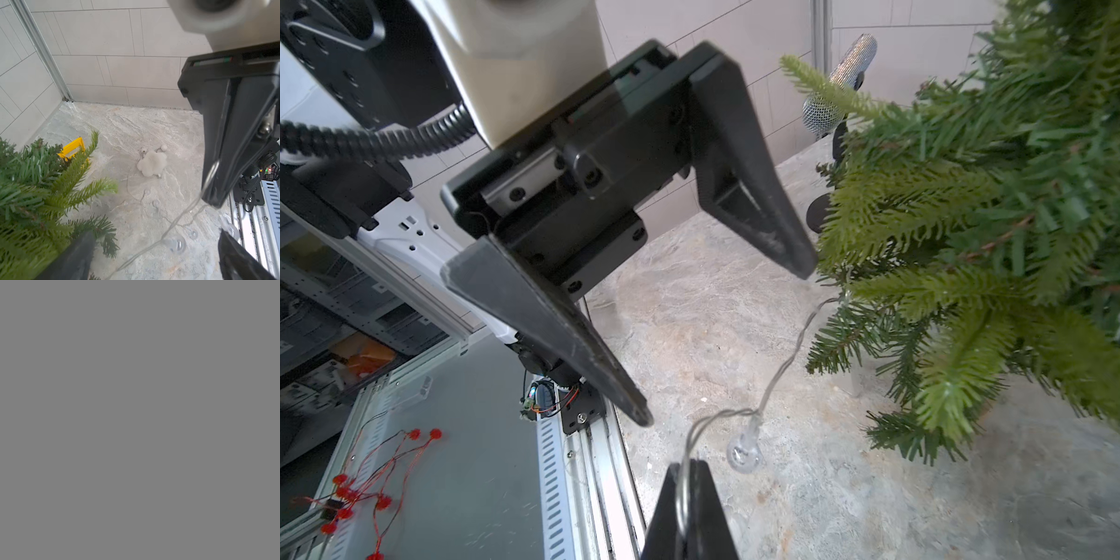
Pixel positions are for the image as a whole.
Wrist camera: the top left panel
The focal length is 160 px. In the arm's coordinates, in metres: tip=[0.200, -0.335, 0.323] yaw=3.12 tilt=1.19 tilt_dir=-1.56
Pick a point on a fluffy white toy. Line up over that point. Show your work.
Fluffy white toy: at (153, 161)
Spot straight below the gripper: (166, 275)
Error right in the picture ≈ -0.029 m
Error up in the picture ≈ 0.265 m
Picture right, in the arm's axes = (cos(yaw), sin(yaw)) = (cos(3.12), sin(3.12)) = (-1.000, 0.022)
Picture up, in the arm's axes = (-sin(yaw), cos(yaw)) = (-0.022, -1.000)
Move = error right × picture right + error up × picture up = -0.029 × (-1.000, 0.022) + 0.265 × (-0.022, -1.000) = (0.023, -0.266) m
Target = tip + move = (0.200, -0.335) + (0.023, -0.266) = (0.223, -0.601) m
Length of the move = √(0.023² + (-0.266)²) = 0.267 m
Lined up already (within 0.02 m)? 0.267 ≥ 0.02, so no
